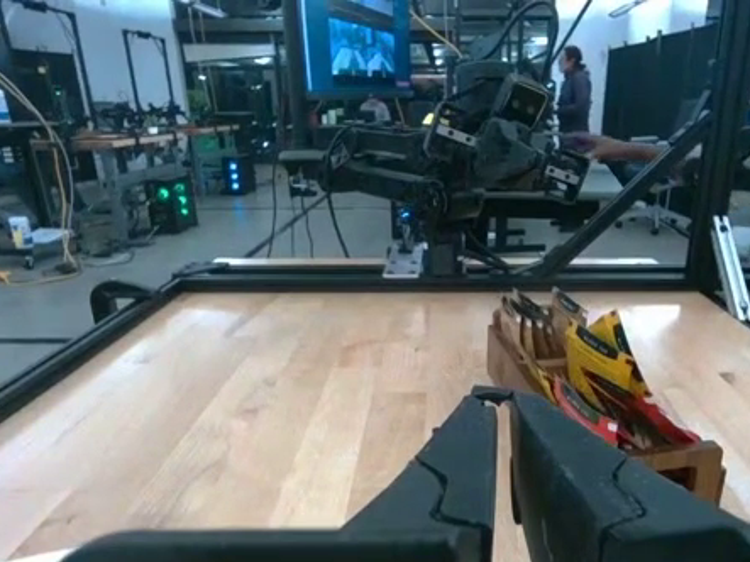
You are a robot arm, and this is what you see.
Q: how far are the fingertips from the tray near [696, 456], in mm?
246
